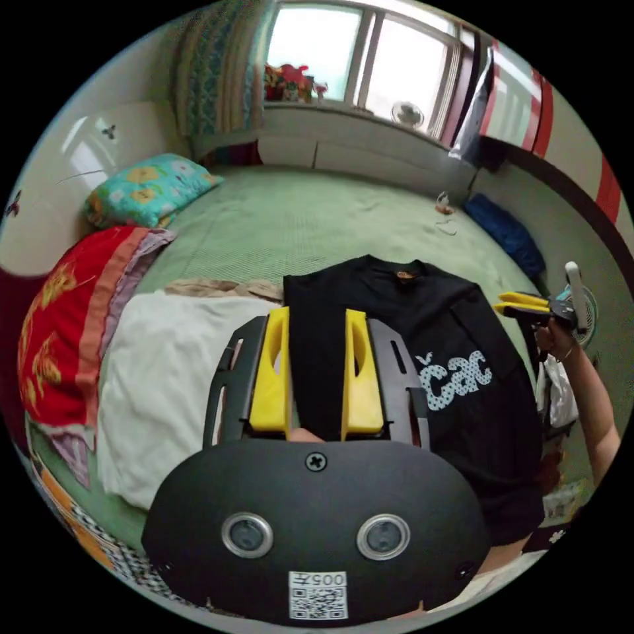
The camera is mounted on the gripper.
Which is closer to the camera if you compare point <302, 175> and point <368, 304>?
point <368, 304>
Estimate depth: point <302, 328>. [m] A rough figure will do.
0.39
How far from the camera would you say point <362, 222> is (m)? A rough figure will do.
0.79
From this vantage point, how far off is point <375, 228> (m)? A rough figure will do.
0.77
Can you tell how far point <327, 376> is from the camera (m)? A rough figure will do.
0.35
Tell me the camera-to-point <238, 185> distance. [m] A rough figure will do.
0.98
